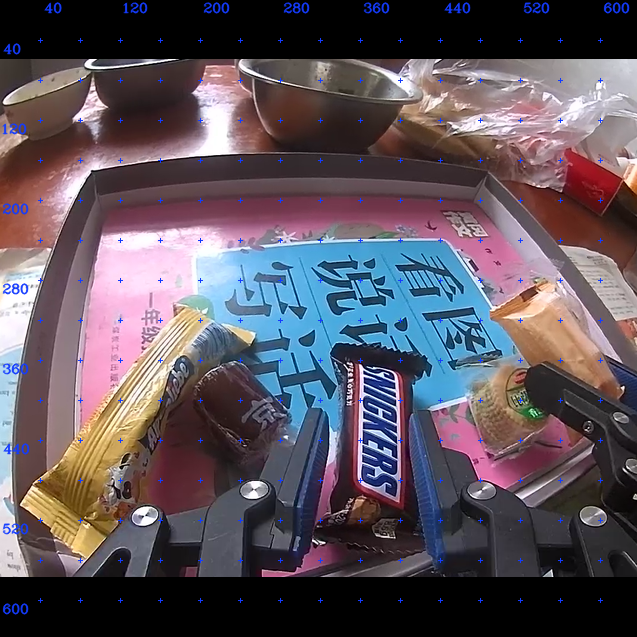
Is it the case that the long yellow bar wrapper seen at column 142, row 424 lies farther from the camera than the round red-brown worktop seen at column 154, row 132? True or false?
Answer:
false
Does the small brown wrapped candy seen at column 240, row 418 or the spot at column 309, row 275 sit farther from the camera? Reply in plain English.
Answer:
In terms of distance to the camera, between the small brown wrapped candy seen at column 240, row 418 and the spot at column 309, row 275 the larger belongs to the spot at column 309, row 275.
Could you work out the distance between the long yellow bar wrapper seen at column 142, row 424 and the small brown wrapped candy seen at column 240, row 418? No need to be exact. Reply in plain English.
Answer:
In the real scene, the long yellow bar wrapper seen at column 142, row 424 and the small brown wrapped candy seen at column 240, row 418 are separated by 3 cm, point to point.
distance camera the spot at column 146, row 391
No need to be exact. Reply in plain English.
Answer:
The depth of the spot at column 146, row 391 is 11 cm.
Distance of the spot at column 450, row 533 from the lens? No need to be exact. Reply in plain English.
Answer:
Measured from the camera, the spot at column 450, row 533 is 6 cm away.
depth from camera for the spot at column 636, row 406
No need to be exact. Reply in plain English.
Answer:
As far as I can tell, the spot at column 636, row 406 is 12 cm from the camera.
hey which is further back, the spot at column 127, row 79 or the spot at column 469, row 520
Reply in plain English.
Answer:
Comparing the spot at column 127, row 79 with the spot at column 469, row 520, the object at greater depth is the spot at column 127, row 79.
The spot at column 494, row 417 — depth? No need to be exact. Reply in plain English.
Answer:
Seen from the camera, the spot at column 494, row 417 lies at a depth of 14 cm.
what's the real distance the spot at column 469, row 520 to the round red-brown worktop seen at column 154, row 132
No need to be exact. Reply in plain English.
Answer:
A string stretched from the spot at column 469, row 520 to the round red-brown worktop seen at column 154, row 132 would measure 39 cm.
